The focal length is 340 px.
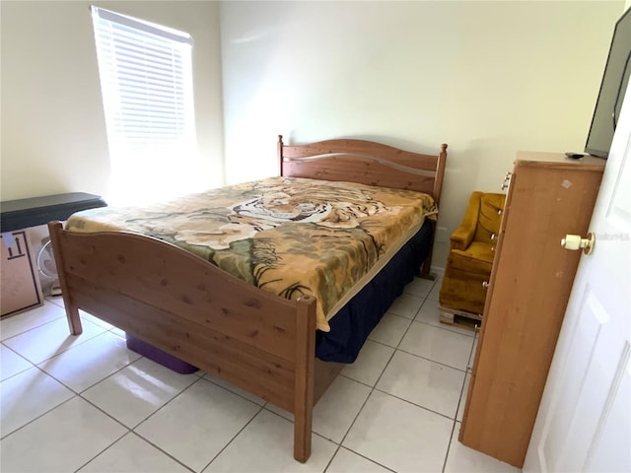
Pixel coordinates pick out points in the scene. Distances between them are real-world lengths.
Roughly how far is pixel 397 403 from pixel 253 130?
3.26 m

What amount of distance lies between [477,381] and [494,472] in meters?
0.36

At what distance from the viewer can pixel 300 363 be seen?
1232mm

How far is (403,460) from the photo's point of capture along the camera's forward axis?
140 cm

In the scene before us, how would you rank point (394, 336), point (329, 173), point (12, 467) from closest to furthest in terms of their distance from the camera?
point (12, 467)
point (394, 336)
point (329, 173)

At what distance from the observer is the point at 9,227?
2215 mm

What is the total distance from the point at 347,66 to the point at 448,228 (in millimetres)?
1782

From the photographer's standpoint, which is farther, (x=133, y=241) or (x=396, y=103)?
(x=396, y=103)

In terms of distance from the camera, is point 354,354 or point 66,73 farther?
point 66,73

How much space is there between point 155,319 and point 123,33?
2.71 meters

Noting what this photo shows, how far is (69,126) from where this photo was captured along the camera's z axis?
2742 millimetres

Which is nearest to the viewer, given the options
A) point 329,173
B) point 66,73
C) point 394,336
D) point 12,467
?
point 12,467

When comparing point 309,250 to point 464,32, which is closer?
point 309,250

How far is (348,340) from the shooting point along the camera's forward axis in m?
1.51

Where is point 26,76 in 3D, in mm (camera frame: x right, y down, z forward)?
(-2071, -1147, 2451)

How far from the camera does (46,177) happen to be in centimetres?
267

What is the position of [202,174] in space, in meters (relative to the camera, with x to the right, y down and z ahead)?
(-1.34, -0.73, 4.06)

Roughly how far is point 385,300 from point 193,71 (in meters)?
3.22

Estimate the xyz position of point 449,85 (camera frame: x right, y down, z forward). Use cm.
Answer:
(111, -126, 285)

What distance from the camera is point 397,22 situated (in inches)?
116

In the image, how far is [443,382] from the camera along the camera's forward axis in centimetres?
184

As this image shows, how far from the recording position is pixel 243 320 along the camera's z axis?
1.33 metres

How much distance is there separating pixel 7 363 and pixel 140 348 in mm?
692
